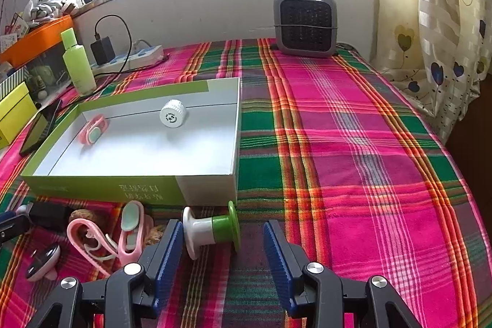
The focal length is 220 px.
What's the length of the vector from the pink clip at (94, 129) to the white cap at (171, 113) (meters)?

0.111 m

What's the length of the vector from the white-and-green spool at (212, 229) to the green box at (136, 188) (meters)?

0.069 m

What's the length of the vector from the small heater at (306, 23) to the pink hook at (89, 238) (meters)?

0.435 m

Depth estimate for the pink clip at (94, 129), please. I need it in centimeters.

24.9 cm

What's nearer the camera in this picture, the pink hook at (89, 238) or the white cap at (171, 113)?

the pink hook

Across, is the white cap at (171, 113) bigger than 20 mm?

yes

